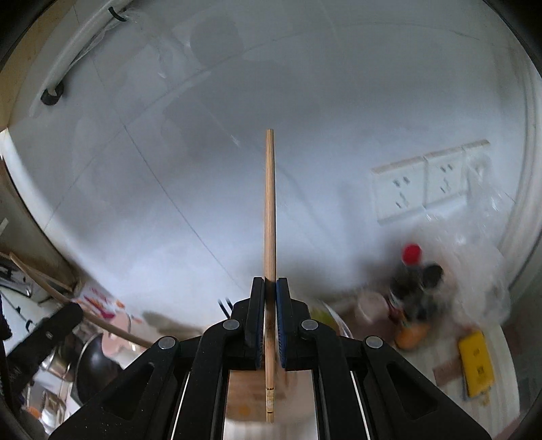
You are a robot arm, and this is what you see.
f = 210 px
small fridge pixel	no small fridge visible
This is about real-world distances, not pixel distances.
distance the point at (128, 131) to the point at (170, 242)	19.1 cm
closer to camera (the bottles @ (416, 294) vs the point at (311, 365))	the point at (311, 365)
depth of the point at (218, 282)	38.4 cm
